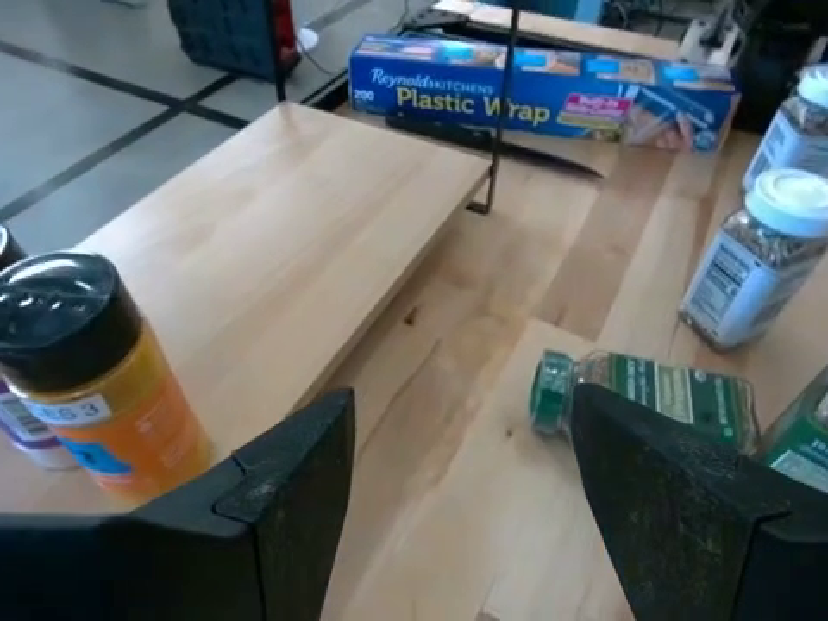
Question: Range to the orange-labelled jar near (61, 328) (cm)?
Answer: About 16.4 cm.

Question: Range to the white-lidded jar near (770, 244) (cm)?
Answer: About 29.4 cm.

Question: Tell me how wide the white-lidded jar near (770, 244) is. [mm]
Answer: About 53 mm.

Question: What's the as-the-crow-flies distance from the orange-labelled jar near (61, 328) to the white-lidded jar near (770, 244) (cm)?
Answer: About 32.5 cm.

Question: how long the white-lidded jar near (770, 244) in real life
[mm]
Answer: About 111 mm.

